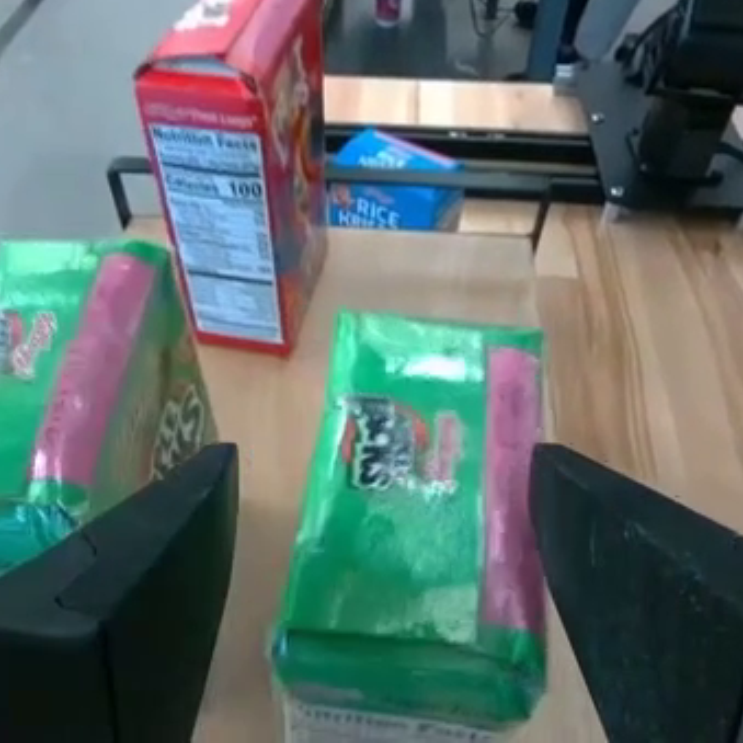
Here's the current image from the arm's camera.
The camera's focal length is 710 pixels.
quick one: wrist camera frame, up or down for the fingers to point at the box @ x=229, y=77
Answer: Up.
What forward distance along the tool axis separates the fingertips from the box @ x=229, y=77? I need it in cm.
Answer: 12.4 centimetres.
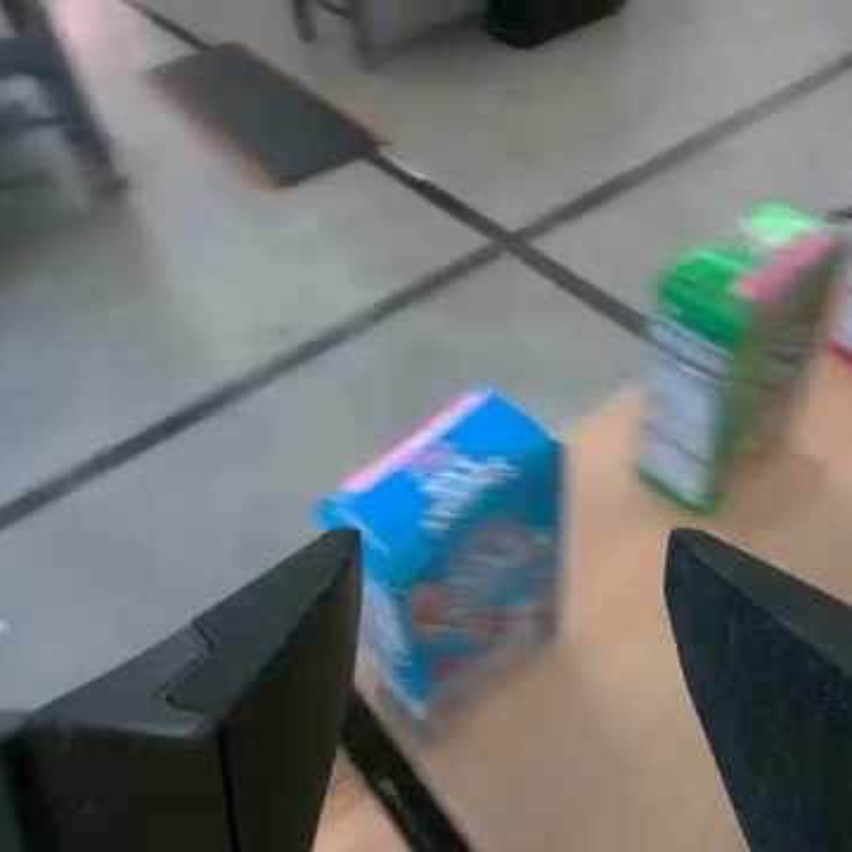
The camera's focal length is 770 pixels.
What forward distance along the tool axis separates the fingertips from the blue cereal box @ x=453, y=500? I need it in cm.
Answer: 10.9 centimetres.
